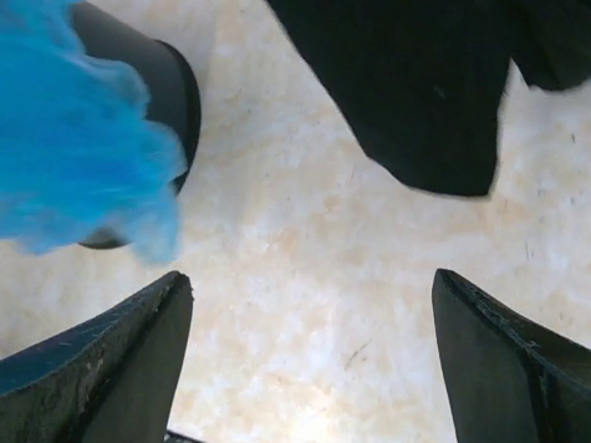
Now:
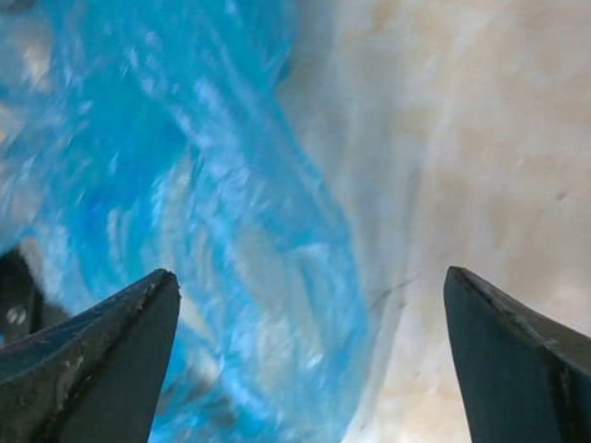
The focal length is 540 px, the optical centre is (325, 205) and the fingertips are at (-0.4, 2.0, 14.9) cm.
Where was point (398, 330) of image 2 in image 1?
[363, 374]
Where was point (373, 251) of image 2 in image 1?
[345, 330]
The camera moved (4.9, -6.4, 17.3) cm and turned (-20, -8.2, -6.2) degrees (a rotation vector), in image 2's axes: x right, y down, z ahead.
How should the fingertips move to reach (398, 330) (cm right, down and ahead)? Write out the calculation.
In image 1: (363, 374)
Lens distortion: small
With the camera's turn undone = (363, 374) rotated by (20, 8.2, 6.2) degrees = (431, 189)
Disparity in y = 189 − 330 = -141 px
Pixels from centre = 189 − 205 = -16 px
Depth = (focal length × move down − pixels from centre × move ahead) ÷ disparity = (540 × (-6.4) − (-16) × 17.3) ÷ (-141) = (-3456 − (-276.8)) ÷ (-141) = -3179.2 ÷ (-141) = 22.5 cm
Right of the camera = (x − centre x) × depth ÷ focal length = (398 − 325) × 22.5 ÷ 540 = 3.0 cm
Down from the camera = (y − centre y) × depth ÷ focal length = (330 − 205) × 22.5 ÷ 540 = 5.2 cm
From the fingertips = (right, down, depth) − fingertips = (3.0, 5.2, 22.5) − (-0.4, 2.0, 14.9) = (3.4, 3.2, 7.6) cm
Would closing now pinch that exact spot? no
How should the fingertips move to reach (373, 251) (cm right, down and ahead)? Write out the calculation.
In image 1: (345, 330)
Lens distortion: small
With the camera's turn undone = (345, 330) rotated by (20, 8.2, 6.2) degrees = (419, 145)
Disparity in y = 145 − 251 = -106 px
Pixels from centre = 145 − 205 = -60 px
Depth = (focal length × move down − pixels from centre × move ahead) ÷ disparity = (540 × (-6.4) − (-60) × 17.3) ÷ (-106) = (-3456 − (-1038)) ÷ (-106) = -2418 ÷ (-106) = 22.8 cm
Right of the camera = (x − centre x) × depth ÷ focal length = (373 − 325) × 22.8 ÷ 540 = 2.0 cm
Down from the camera = (y − centre y) × depth ÷ focal length = (251 − 205) × 22.8 ÷ 540 = 1.9 cm
From the fingertips = (right, down, depth) − fingertips = (2.0, 1.9, 22.8) − (-0.4, 2.0, 14.9) = (2.4, -0.1, 7.9) cm
Would closing now pinch that exact spot? no
